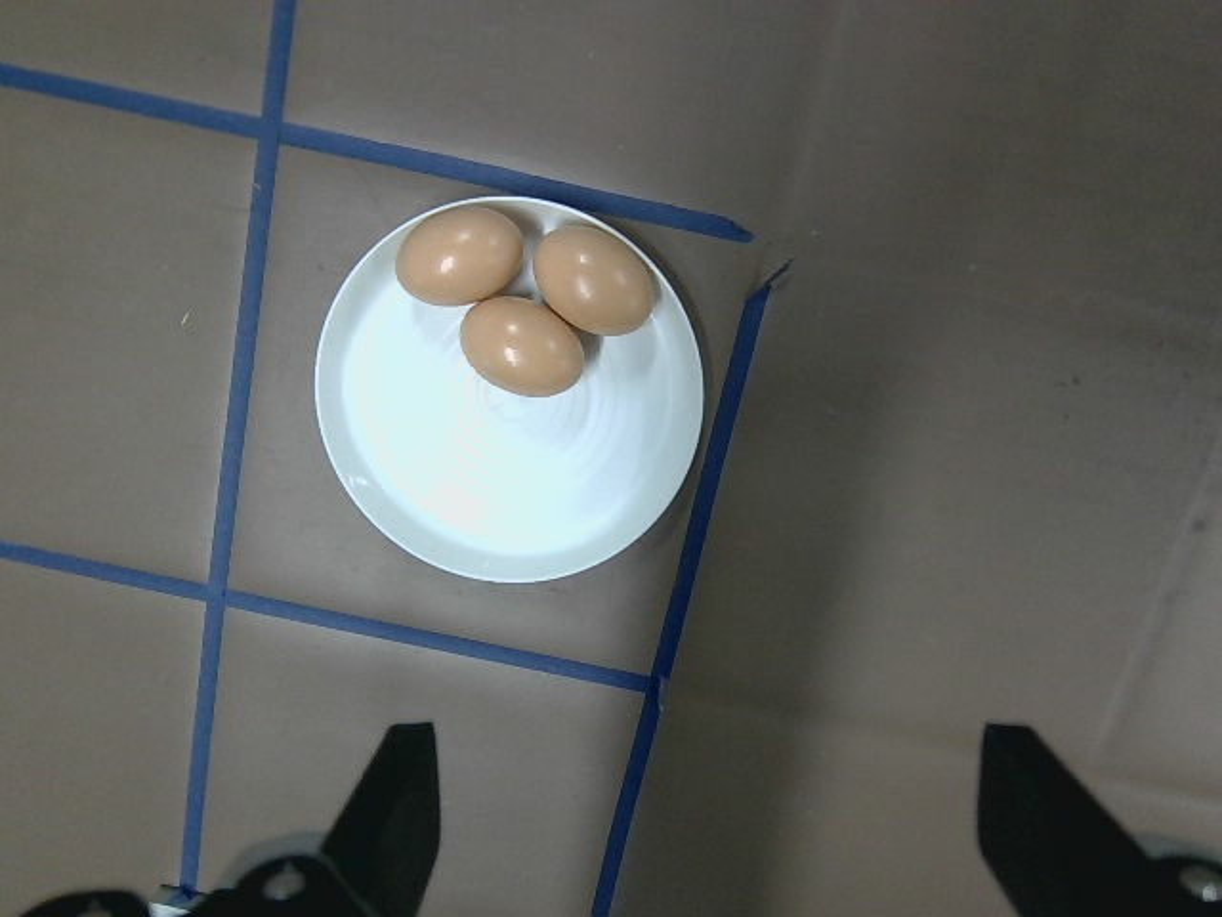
Operator: When sorting by increasing size, is it an error if the white plate @ (489,482) comes earlier than the brown egg @ (520,344)?
Options: no | yes
Robot: yes
Operator: Suppose a life-size photo of the brown egg @ (520,344) is scaled to the real-world size of the white plate @ (489,482). Does it get reduced?
Options: yes | no
Robot: no
